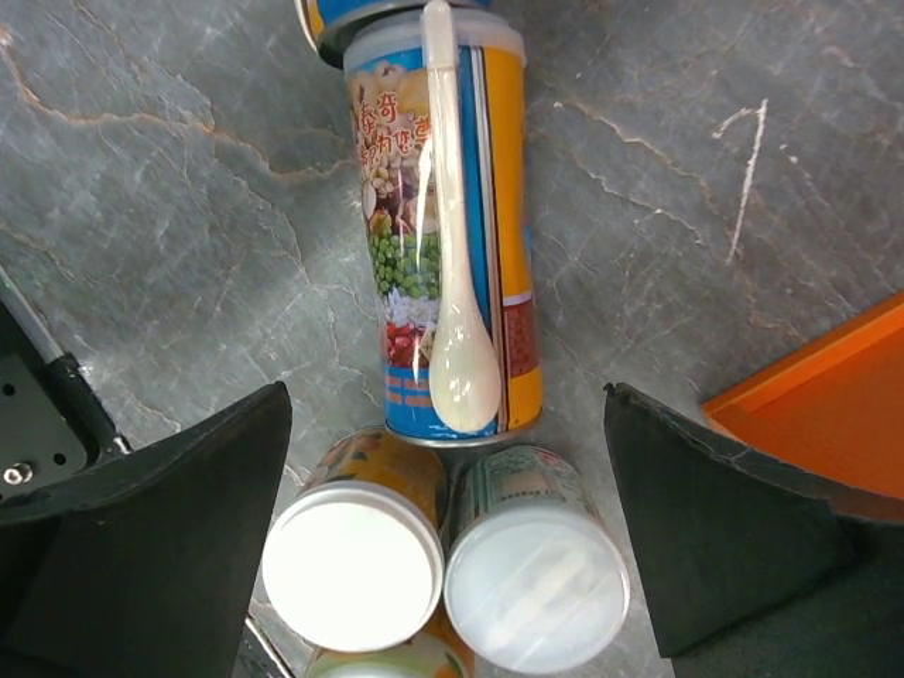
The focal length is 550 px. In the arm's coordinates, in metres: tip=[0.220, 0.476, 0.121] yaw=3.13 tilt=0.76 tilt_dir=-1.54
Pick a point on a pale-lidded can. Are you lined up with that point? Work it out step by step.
Pale-lidded can: at (538, 589)
Where the gripper would land, going straight down: (450, 378)
Gap right in the image ≈ 0.032 m
Gap up in the image ≈ -0.079 m
Image right, in the arm's axes = (cos(yaw), sin(yaw)) = (cos(3.13), sin(3.13)) = (-1.000, 0.012)
Image up, in the arm's axes = (-sin(yaw), cos(yaw)) = (-0.012, -1.000)
Move = gap right * image right + gap up * image up = 0.032 * (-1.000, 0.012) + (-0.079) * (-0.012, -1.000) = (-0.031, 0.079) m
Goal = tip + move = (0.220, 0.476) + (-0.031, 0.079) = (0.189, 0.555) m
Length of the move = sqrt((-0.031)^2 + 0.079^2) = 0.085 m
Lined up (within 0.02 m)? 0.085 >= 0.02, so no
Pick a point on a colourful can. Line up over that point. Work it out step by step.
Colourful can: at (384, 60)
Where the gripper would land, going straight down: (450, 378)
Gap right in the image ≈ -0.021 m
Gap up in the image ≈ 0.103 m
Image right, in the arm's axes = (cos(yaw), sin(yaw)) = (cos(3.13), sin(3.13)) = (-1.000, 0.012)
Image up, in the arm's axes = (-sin(yaw), cos(yaw)) = (-0.012, -1.000)
Move = gap right * image right + gap up * image up = -0.021 * (-1.000, 0.012) + 0.103 * (-0.012, -1.000) = (0.020, -0.103) m
Goal = tip + move = (0.220, 0.476) + (0.020, -0.103) = (0.240, 0.373) m
Length of the move = sqrt(0.020^2 + (-0.103)^2) = 0.105 m
Lined up already (within 0.02 m)? 0.105 >= 0.02, so no
